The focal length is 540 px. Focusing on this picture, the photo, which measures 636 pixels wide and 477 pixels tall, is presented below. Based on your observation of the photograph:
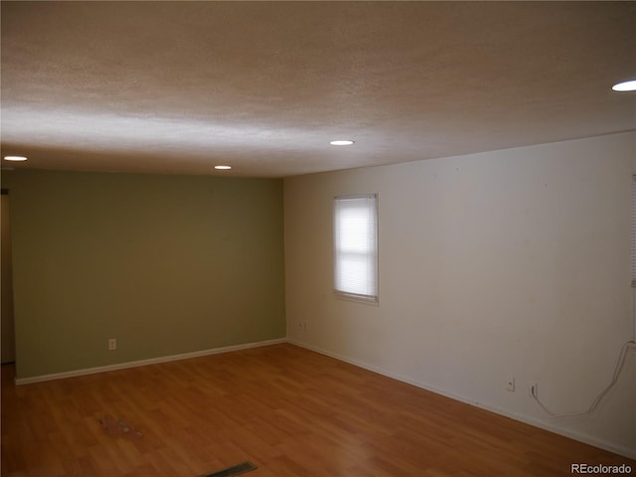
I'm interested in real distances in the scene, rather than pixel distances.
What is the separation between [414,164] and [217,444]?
121 inches

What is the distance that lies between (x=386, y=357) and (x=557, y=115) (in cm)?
339

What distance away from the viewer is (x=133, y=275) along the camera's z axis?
6.13m

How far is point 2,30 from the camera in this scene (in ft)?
4.90

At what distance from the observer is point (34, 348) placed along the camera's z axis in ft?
18.4

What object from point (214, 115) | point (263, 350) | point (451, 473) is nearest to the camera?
point (214, 115)

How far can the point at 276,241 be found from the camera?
717 cm

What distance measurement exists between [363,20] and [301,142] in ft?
7.56

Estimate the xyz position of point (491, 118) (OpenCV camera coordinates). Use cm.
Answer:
(96, -66, 296)

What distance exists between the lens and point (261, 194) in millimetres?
7031

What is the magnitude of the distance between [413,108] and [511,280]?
2.26m

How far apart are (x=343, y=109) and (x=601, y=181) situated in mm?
2172

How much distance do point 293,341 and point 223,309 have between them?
1.08 m

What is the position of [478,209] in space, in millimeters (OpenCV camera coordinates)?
(1386, -253, 4629)

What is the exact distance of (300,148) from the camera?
4.06 meters

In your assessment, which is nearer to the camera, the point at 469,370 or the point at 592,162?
the point at 592,162

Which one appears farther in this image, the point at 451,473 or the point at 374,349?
the point at 374,349

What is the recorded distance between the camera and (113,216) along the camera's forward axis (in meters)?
6.01

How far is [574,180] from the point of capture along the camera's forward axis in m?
3.90

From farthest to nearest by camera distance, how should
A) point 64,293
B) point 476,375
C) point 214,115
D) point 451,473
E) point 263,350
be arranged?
point 263,350 > point 64,293 > point 476,375 > point 451,473 > point 214,115

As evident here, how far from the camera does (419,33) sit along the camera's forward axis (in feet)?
5.10

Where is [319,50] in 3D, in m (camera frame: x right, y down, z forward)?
(0.00, -0.60, 1.70)

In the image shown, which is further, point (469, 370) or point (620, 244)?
point (469, 370)
